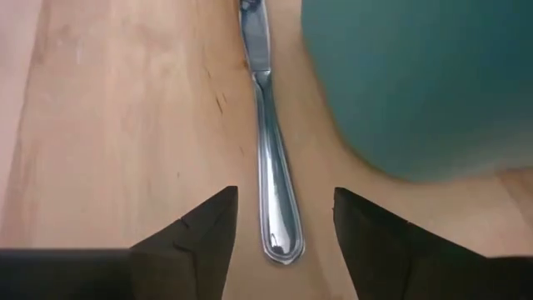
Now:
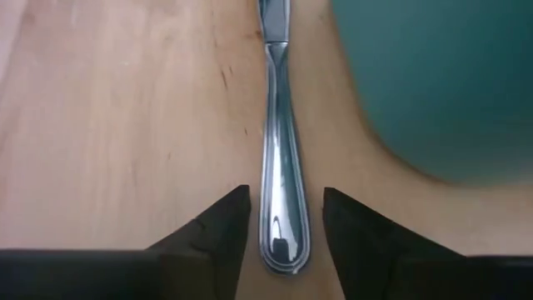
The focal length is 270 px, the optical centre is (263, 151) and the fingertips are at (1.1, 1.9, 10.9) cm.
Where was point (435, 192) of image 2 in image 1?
[401, 190]
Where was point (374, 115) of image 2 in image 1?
[349, 127]
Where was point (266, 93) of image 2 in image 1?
[256, 116]
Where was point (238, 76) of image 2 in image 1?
[231, 102]
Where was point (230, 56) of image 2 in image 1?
[222, 84]
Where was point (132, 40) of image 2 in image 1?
[134, 74]
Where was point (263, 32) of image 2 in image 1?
[249, 62]
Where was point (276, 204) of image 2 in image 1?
[272, 208]
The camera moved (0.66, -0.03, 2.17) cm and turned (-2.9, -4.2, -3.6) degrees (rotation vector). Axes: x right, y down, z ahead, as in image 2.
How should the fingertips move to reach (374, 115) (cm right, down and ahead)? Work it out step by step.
In image 1: (349, 127)
Lens distortion: small
Corrected for the turn = (349, 127) rotated by (2.9, 4.2, 3.6) degrees = (374, 119)
Shift in y = 119 - 115 = 4 px, too small to triangulate
Depth ~ 11.9 cm
Right of the camera = (x - centre x) * depth / focal length = (374 - 263) * 11.9 / 270 = 4.9 cm
Down from the camera = (y - centre y) * depth / focal length = (115 - 151) * 11.9 / 270 = -1.6 cm
Offset = (right, down, depth) - fingertips = (4.9, -1.6, 11.9) - (1.1, 1.9, 10.9) = (3.8, -3.5, 1.0) cm
If I closed now, would that point be between the fingertips? no
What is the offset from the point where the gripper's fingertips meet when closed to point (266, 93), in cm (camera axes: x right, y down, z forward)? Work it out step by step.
In image 1: (256, 116)
Lens distortion: small, but the parallax is too slight for a reliable depth
Depth ~ 12.6 cm
Right of the camera = (x - centre x) * depth / focal length = (266 - 263) * 12.6 / 270 = 0.1 cm
Down from the camera = (y - centre y) * depth / focal length = (93 - 151) * 12.6 / 270 = -2.7 cm
Offset = (right, down, depth) - fingertips = (0.1, -2.7, 12.6) - (1.1, 1.9, 10.9) = (-1.0, -4.6, 1.7) cm
If I closed now, would that point be between the fingertips? no
